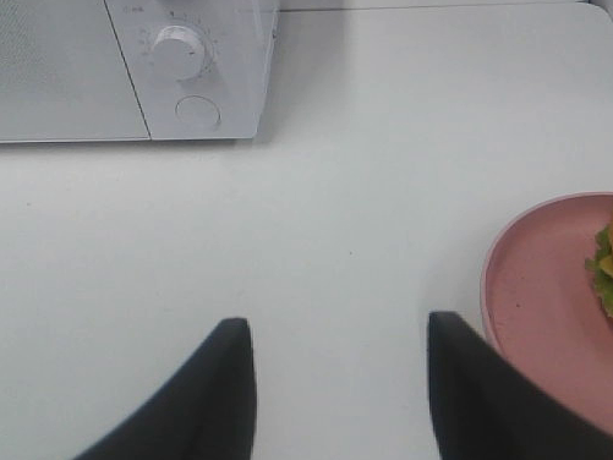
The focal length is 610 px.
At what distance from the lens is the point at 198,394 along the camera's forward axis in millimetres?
89

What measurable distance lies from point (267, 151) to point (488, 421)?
46.7 cm

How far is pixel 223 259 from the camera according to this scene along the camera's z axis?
0.460 m

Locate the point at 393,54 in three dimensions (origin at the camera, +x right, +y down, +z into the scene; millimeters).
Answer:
(90, -181, 621)

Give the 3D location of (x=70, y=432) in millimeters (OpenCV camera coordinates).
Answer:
(-141, 121, 382)

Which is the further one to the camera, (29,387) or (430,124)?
(430,124)

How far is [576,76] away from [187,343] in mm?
436

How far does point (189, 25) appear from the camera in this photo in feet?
1.451

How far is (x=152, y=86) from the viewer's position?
48.6 cm

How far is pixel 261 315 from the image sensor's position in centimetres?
42.6

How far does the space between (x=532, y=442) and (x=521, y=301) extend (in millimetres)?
359

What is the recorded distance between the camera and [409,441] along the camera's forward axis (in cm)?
36.2

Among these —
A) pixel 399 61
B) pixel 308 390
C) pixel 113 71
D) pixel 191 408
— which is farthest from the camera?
pixel 399 61

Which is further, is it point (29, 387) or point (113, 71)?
point (113, 71)

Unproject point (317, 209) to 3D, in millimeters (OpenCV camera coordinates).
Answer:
(9, -16, 486)

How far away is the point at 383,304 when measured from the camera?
0.424m

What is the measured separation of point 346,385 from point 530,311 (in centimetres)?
13.2

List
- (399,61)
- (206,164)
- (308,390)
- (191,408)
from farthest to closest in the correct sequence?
(399,61) > (206,164) > (308,390) > (191,408)

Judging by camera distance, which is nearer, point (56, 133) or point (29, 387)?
point (29, 387)

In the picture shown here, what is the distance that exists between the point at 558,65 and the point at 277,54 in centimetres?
28.3

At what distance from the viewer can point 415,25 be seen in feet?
2.147

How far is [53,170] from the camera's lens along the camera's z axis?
53.6 cm

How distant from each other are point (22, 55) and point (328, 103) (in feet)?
0.845
